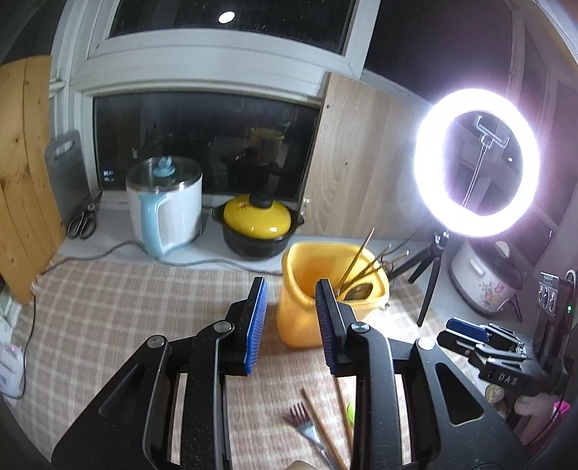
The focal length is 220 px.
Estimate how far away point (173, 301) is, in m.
0.327
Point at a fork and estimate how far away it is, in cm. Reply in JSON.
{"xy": [300, 420], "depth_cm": 21.7}
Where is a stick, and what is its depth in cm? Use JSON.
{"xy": [303, 392], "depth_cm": 25.6}
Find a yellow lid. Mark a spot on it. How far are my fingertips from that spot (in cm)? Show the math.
Where the fingertips would meet: pixel (289, 286), depth ≈ 13.1 cm
Yellow lid: pixel (263, 219), depth ≈ 42.5 cm
Ahead = object depth - fingertip depth = 42.5 - 13.1 = 29.4 cm
Right of the fingertips ≈ -5.0 cm
Down from the fingertips ≈ -5.2 cm
Total distance = sqrt(ahead^2 + right^2 + down^2) = sqrt(29.4^2 + (-5.0)^2 + (-5.2)^2) = 30.3 cm
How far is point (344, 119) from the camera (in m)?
0.447
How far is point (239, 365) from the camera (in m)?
0.064
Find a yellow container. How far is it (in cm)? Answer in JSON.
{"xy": [307, 261], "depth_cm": 32.9}
